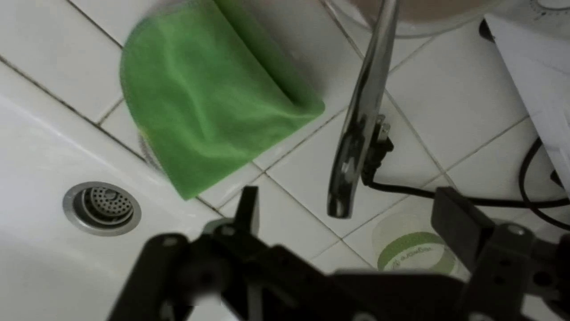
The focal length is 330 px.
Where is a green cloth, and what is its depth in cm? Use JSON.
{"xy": [213, 98], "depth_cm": 20.2}
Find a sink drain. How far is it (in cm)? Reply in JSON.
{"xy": [104, 208], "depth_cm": 50.8}
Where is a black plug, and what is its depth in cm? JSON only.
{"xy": [376, 153], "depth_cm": 24.3}
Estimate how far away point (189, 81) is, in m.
0.203
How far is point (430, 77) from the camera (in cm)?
23.8
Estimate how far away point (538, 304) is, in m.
0.310
